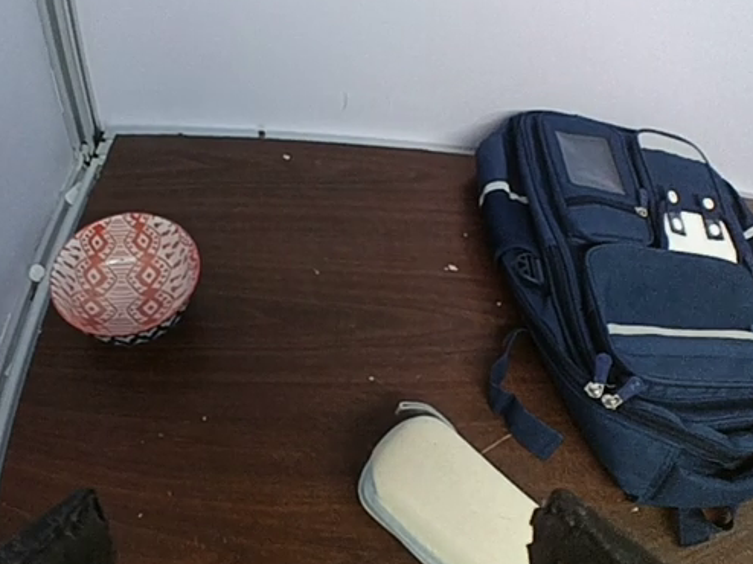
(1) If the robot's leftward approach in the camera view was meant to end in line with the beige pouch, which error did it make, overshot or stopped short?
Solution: overshot
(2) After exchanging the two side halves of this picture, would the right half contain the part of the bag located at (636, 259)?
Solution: no
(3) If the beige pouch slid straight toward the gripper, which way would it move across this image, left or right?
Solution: left
